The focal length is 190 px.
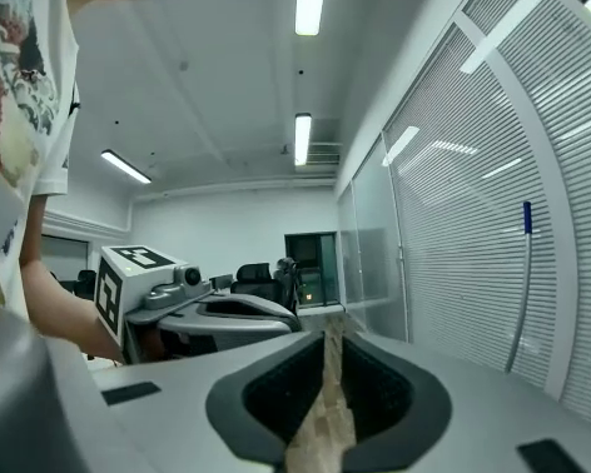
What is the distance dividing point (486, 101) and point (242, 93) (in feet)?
9.95

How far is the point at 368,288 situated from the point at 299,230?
91.53 inches

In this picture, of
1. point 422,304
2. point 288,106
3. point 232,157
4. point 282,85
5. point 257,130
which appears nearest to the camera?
point 422,304

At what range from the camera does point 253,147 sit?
12.567ft

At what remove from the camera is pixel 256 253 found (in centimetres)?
429.4

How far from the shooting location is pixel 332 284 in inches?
176.71

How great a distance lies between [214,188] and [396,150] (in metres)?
3.82

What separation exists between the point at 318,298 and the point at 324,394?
10.216ft

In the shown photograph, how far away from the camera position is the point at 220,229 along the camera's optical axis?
4.30m

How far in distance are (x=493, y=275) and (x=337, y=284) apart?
4.00 meters

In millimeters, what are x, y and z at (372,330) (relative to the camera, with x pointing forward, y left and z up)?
(2322, -1039, -1339)

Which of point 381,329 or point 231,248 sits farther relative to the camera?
point 231,248

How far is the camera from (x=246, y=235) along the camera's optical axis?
4319 mm

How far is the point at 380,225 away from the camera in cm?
198.6

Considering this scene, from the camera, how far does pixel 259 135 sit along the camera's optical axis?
3534 millimetres

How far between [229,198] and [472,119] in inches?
176.55

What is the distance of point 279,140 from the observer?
3716 millimetres

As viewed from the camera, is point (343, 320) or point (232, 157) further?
point (232, 157)

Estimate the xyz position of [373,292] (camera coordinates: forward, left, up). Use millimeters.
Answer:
(2242, -996, -731)

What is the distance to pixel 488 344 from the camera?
578 mm

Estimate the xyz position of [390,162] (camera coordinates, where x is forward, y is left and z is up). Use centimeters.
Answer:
(163.6, -90.7, 74.9)

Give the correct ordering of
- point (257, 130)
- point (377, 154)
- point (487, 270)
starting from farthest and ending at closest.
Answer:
point (257, 130)
point (377, 154)
point (487, 270)

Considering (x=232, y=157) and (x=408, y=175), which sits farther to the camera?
(x=232, y=157)
